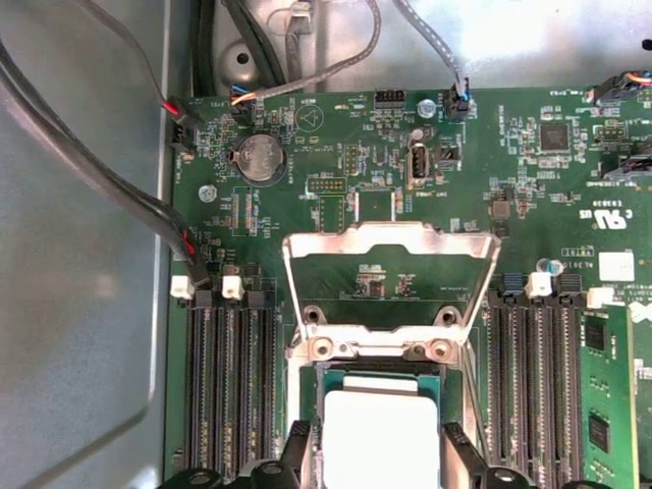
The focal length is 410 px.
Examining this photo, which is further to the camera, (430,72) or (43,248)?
(430,72)

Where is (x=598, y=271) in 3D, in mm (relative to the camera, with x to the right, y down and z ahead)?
(109, 9, 161)

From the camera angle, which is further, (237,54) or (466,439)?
(237,54)

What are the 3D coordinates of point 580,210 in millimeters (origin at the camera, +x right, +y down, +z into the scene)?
(103, -16, 163)

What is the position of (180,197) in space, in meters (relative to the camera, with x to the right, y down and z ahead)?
(-0.064, -0.023, 0.178)

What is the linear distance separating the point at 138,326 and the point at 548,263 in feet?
0.54

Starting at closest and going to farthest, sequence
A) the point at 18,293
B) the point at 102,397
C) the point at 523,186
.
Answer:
1. the point at 18,293
2. the point at 102,397
3. the point at 523,186

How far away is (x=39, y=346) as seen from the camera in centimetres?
10.8

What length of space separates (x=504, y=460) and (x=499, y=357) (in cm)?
4.0

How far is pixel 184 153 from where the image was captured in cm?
17.9

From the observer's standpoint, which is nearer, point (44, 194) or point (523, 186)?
point (44, 194)

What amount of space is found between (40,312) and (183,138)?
9.2cm

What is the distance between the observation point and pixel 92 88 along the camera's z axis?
129 mm

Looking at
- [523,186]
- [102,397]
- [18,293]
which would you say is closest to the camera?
[18,293]

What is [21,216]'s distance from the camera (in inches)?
4.01

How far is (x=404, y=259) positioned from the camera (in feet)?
0.55

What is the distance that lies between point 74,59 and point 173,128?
0.05 meters

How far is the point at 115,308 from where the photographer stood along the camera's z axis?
0.14 metres

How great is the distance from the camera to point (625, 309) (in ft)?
0.43

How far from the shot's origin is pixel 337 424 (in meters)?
0.16

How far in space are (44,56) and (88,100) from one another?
0.75 inches

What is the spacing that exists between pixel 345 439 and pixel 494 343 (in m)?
0.07

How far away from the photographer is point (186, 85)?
190 millimetres
